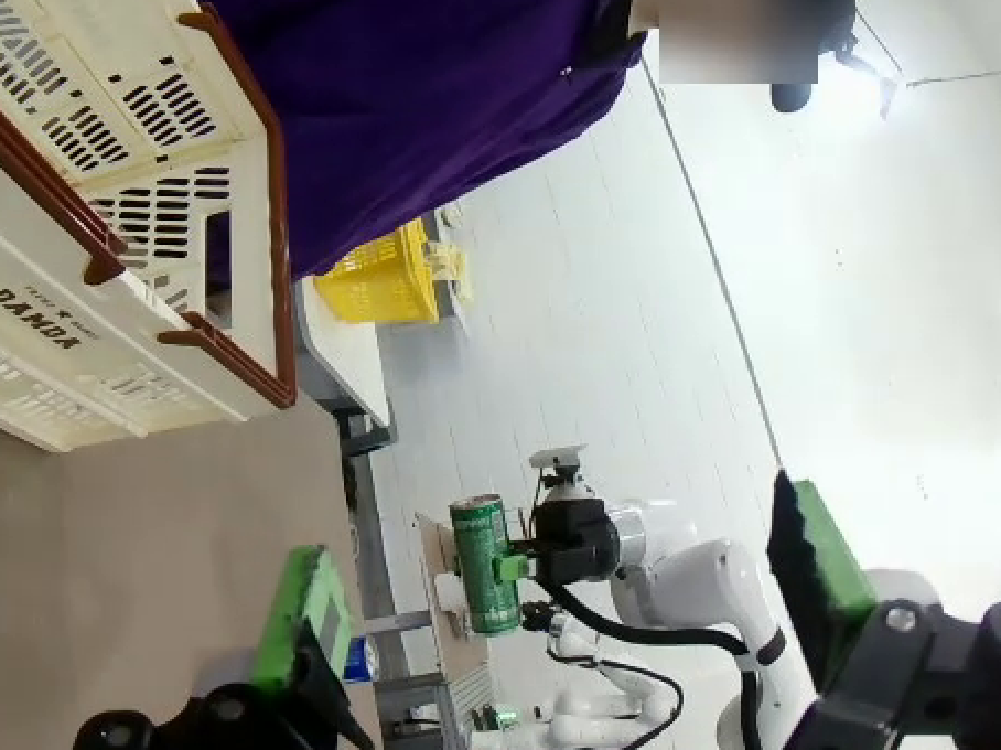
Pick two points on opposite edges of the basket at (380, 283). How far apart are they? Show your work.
Real span ~ 21.1 cm
Opposite edges: (319, 288), (430, 270)
Span in pixels = sqrt((430 - 319)**2 + (288 - 270)**2) = 112 px
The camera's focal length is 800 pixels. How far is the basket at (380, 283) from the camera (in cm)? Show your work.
Depth = focal length * real span / span in pixels = 800 * 21.1 / 112 = 150.7 cm
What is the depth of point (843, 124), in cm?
477.9
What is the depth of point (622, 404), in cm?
456.6
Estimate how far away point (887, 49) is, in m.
4.840
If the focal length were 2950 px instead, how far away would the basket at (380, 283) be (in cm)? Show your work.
Depth = focal length * real span / span in pixels = 2950 * 21.1 / 112 = 555.8 cm
